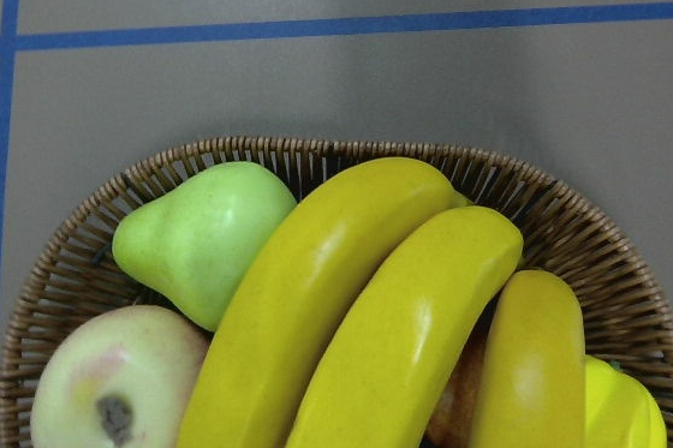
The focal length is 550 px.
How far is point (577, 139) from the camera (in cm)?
30.3
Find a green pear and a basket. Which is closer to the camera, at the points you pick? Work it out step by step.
Green pear: at (190, 243), depth: about 22.5 cm
Basket: at (75, 282), depth: about 28.1 cm
Depths: 22.5 < 28.1
Closer: green pear
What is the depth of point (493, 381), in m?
0.189
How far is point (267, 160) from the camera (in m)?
0.268
